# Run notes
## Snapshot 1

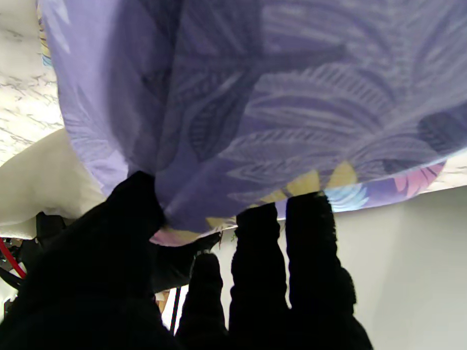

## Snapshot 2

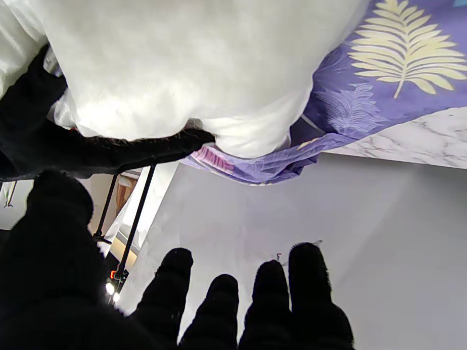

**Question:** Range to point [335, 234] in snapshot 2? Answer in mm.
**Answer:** 490

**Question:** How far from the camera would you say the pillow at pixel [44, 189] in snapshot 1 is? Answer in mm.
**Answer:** 203

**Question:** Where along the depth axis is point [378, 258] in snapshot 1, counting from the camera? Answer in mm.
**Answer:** 498

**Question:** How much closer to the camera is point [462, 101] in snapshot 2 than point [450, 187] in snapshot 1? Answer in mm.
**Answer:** 230

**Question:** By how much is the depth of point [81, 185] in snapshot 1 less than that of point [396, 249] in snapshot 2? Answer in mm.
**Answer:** 222

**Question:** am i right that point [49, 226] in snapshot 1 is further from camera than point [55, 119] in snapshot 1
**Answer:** no

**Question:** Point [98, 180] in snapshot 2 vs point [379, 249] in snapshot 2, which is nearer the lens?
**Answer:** point [379, 249] in snapshot 2

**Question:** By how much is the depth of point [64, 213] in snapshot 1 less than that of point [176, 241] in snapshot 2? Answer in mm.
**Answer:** 577

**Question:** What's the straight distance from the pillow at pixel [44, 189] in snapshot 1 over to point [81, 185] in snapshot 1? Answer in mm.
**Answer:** 30

